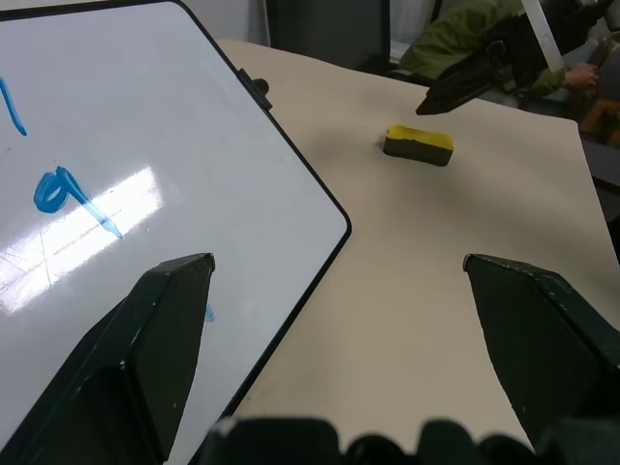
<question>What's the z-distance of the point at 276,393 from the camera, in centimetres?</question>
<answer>approximately 18 cm</answer>
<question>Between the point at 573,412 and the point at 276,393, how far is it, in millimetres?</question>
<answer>approximately 135 mm</answer>
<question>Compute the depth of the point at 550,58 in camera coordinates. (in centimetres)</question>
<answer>approximately 25 cm</answer>
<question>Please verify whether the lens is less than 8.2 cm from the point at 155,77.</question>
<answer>no</answer>
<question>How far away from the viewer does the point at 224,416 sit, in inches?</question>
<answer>approximately 6 in</answer>
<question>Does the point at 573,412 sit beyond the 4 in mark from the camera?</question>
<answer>no</answer>
